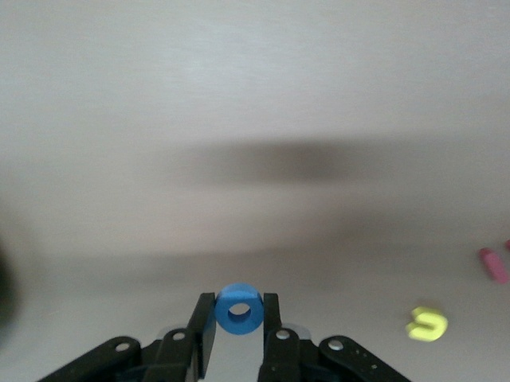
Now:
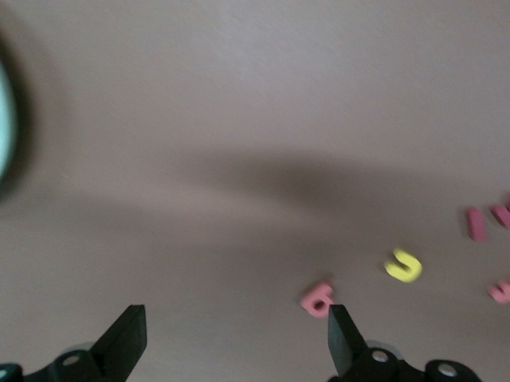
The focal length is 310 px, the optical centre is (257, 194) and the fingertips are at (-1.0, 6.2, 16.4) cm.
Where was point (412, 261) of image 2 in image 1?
[435, 317]
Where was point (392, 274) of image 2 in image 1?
[416, 336]
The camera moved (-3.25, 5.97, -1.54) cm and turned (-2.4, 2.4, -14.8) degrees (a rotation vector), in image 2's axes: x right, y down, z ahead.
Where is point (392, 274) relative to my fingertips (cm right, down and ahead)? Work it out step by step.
In image 1: (416, 336)
Lens distortion: small
With the camera's turn undone = (416, 336) rotated by (2.4, -2.4, 14.8) degrees = (359, 351)
Parallax in y = 351 − 274 = 77 px
Pixels from centre = 351 − 194 = 157 px
Depth = (focal length × move down − pixels from centre × move ahead) ÷ parallax = (310 × 5.97 − 157 × (-1.54)) ÷ 77 = (1850.7 − (-241.78)) ÷ 77 = 2092.48 ÷ 77 = 27.2 cm
Right of the camera = (x − centre x) × depth ÷ focal length = (392 − 257) × 27.2 ÷ 310 = 11.8 cm
Down from the camera = (y − centre y) × depth ÷ focal length = (274 − 194) × 27.2 ÷ 310 = 7.0 cm
Offset = (right, down, depth) − fingertips = (11.8, 7.0, 27.2) − (-1.0, 6.2, 16.4) = (12.8, 0.8, 10.8) cm
Between the fingers? no
